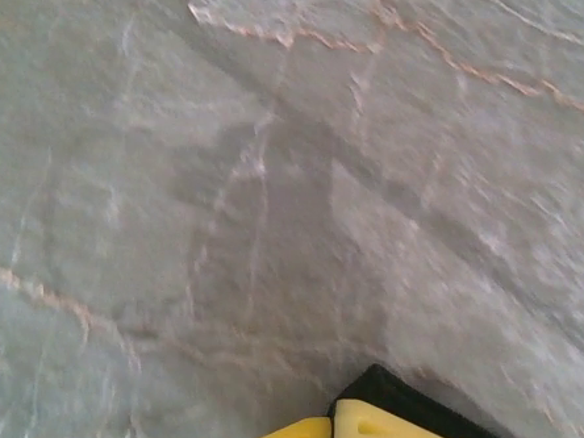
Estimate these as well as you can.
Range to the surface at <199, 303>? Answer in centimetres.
9.9 centimetres
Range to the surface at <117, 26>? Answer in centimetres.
9.4 centimetres
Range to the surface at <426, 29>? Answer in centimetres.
9.8 centimetres
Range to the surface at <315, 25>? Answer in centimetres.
9.6 centimetres
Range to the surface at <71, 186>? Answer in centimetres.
9.6 centimetres
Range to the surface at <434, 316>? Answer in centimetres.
10.2 centimetres
